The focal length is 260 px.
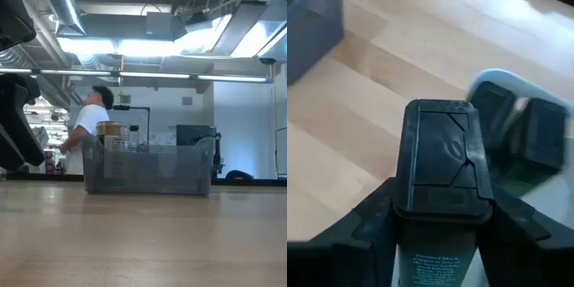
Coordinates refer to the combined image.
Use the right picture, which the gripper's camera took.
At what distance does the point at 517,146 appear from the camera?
18.5cm

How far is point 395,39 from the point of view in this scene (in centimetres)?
34.0

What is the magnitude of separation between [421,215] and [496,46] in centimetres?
33.3

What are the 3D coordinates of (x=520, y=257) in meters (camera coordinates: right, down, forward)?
(0.024, 0.030, 0.069)

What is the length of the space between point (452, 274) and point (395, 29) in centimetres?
32.7

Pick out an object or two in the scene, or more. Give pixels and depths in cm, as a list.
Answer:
- dark tin (439, 163): 8.4 cm

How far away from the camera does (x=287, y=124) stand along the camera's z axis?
0.265 meters

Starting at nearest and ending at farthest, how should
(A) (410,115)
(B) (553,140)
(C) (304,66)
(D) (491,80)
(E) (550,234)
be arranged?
1. (E) (550,234)
2. (A) (410,115)
3. (B) (553,140)
4. (D) (491,80)
5. (C) (304,66)

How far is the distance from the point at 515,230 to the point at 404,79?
0.873 feet

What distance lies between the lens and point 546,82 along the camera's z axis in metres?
0.337

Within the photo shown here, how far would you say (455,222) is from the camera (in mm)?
75

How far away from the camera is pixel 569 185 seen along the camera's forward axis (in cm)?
26.2

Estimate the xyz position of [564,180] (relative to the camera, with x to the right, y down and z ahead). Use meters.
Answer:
(0.133, 0.037, 0.267)

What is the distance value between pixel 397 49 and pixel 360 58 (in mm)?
50

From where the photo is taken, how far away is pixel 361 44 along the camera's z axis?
0.328m

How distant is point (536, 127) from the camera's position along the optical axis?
0.189 meters

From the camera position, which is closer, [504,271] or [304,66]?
[504,271]

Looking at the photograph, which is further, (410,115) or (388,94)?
(388,94)
